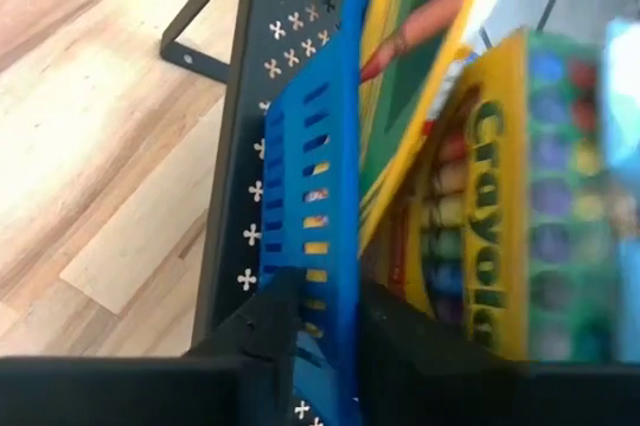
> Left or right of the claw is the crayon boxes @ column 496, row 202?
right
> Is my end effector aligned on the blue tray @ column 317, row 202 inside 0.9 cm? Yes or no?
no
